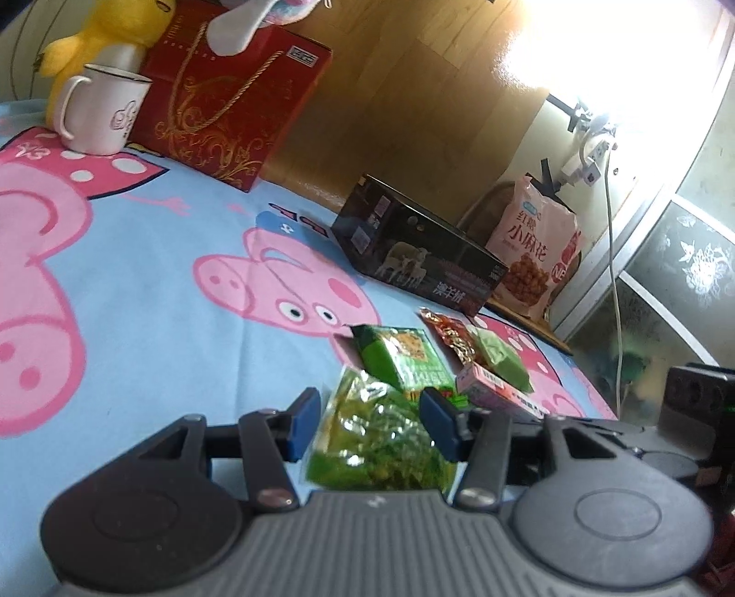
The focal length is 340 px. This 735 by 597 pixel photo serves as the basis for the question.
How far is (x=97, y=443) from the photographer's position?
8.7 cm

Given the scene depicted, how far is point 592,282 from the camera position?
776 millimetres

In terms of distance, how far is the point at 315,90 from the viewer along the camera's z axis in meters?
0.418

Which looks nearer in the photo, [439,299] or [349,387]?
[349,387]

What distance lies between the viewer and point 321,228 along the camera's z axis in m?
0.403

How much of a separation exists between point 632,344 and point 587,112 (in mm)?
548

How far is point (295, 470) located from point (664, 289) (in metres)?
0.881

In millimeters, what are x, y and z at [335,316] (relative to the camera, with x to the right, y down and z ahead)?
(-31, 2, 254)

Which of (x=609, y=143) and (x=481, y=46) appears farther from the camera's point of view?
(x=609, y=143)

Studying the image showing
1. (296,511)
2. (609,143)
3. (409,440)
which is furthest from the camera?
(609,143)

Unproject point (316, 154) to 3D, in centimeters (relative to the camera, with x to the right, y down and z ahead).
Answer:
(-9.2, -24.7, 47.9)

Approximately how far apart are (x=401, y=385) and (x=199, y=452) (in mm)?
144

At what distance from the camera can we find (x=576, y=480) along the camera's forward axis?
0.190 ft

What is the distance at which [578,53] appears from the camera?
43.7cm

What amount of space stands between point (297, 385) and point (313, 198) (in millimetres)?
404

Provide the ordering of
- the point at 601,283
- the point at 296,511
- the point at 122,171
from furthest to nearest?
1. the point at 601,283
2. the point at 122,171
3. the point at 296,511

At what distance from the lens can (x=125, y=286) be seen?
0.489ft

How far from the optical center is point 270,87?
1.005 feet

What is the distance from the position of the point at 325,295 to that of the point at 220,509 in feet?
0.745

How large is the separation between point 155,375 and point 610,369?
89.5 centimetres

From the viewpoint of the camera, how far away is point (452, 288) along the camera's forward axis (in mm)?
411

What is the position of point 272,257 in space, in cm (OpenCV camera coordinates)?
(-8.5, -4.6, 26.9)

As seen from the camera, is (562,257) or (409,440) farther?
(562,257)
